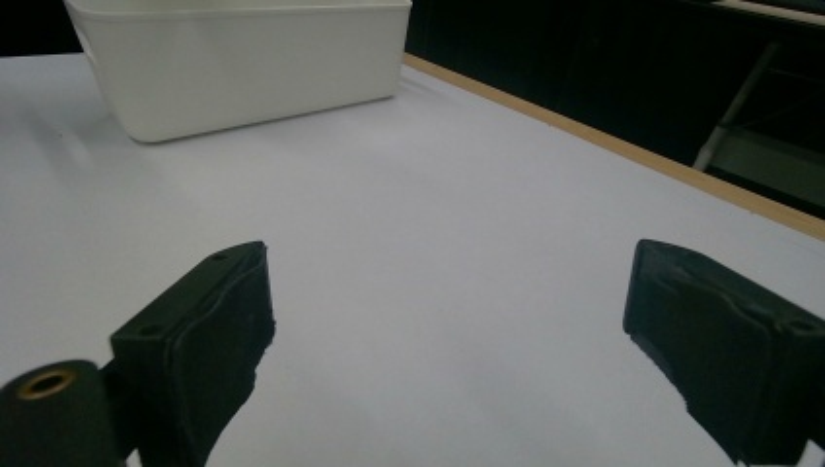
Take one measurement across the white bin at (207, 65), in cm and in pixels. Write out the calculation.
Real size ≈ 26.0 cm
Edges: (94, 71), (397, 71)
Size in the image = 397 − 94 = 303 px
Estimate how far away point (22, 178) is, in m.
0.276
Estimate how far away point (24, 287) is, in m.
0.207
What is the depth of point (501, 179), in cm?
34.7
